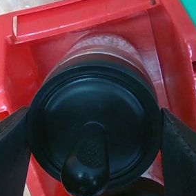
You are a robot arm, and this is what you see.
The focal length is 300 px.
what depth is the red bin located at (x=79, y=14) at
Answer in centimeters. Leave out the unit.
Answer:
19.0
Depth-wise, the spot at (x=49, y=52) or the spot at (x=29, y=18): which comes first?
Answer:
spot at (x=29, y=18)
Camera-to-spot at (x=160, y=96) range in centimeters? Leave out the unit.
Answer:
24.6
Need the farther of the spot at (x=70, y=186) and the spot at (x=48, y=179) from the camera.
Answer:
spot at (x=48, y=179)
Camera-to-spot at (x=18, y=136) range in centimeters? Leave out the unit.
Answer:
12.2
Checking: how far is the spot at (x=116, y=155) from my camera right now in centimeters? Leave out the unit.
Answer:
13.2
Estimate, in the real 3D scene, the distance from the spot at (x=48, y=179) to the red bin located at (x=79, y=14). Answer in centimeters. Leave out the unit.
Answer:
10.8
